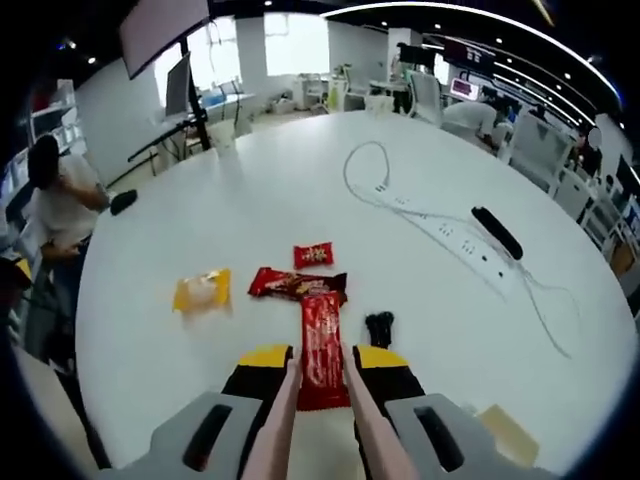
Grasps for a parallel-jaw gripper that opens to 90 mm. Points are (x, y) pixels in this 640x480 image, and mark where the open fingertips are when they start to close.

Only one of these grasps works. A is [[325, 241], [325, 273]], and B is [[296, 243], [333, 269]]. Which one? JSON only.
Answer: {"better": "A", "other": "slips"}

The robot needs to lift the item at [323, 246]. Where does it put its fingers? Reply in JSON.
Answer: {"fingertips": [[280, 259], [347, 258]]}

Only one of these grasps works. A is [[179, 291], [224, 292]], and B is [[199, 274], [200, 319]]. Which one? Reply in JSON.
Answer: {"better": "B", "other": "slips"}

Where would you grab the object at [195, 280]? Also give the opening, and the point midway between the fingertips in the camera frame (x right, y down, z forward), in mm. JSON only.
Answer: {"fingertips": [[193, 329], [206, 262]], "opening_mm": 87, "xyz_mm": [-137, 50, 202]}

